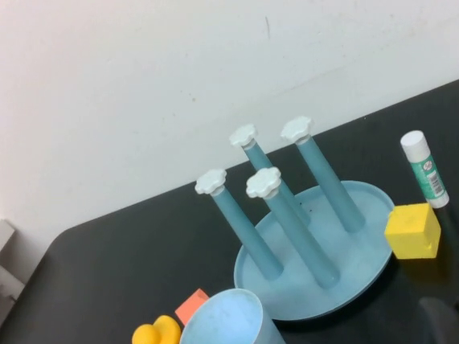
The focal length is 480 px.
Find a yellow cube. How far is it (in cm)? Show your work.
Position in the image: (413, 229)
Endpoints: (384, 232), (440, 230)
Span in the image = sqrt((440 - 384)**2 + (232 - 230)**2) = 56 px
Actual span ~ 4.7 cm
Distance from the camera = focal length * actual span / span in the image = 480 * 4.7 / 56 = 40.3 cm
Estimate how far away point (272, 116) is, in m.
0.63
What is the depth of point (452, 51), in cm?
52.4
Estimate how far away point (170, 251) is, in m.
0.61
